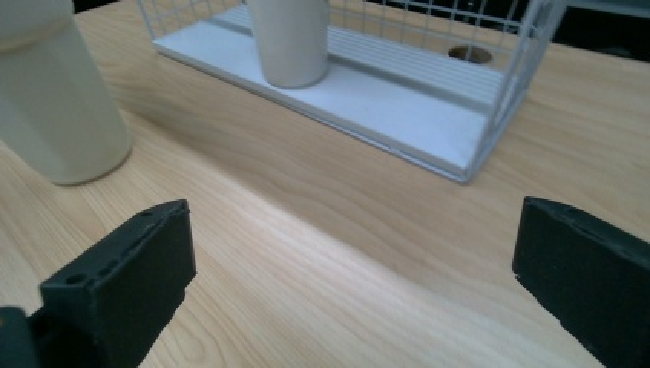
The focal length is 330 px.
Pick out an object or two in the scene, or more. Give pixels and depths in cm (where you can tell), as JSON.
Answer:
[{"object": "rack", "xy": [506, 92]}, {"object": "open cup", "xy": [288, 39], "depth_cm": 27.6}, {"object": "lidded cup", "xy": [54, 98], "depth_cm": 21.1}]

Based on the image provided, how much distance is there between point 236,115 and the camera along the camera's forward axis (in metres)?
0.315

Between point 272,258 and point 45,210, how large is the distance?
0.175 metres

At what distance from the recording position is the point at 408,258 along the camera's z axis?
0.675 feet

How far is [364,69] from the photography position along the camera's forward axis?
0.333 metres

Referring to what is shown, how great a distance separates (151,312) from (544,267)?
87 mm

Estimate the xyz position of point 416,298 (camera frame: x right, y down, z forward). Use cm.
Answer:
(5.2, 6.5, 18.8)

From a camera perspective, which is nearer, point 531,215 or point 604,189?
point 531,215

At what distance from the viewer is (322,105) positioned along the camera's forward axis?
293mm

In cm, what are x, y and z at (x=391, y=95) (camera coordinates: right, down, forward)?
(6.1, -7.9, 30.0)

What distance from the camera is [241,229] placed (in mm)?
223

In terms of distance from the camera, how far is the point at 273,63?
29.7 centimetres

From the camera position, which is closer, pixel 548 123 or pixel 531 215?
pixel 531 215

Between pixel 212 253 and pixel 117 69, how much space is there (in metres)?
0.304

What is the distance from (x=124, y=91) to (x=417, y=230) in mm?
331

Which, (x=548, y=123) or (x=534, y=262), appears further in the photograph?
(x=548, y=123)

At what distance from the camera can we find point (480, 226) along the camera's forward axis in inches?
8.69

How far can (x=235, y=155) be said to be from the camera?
27.5 centimetres
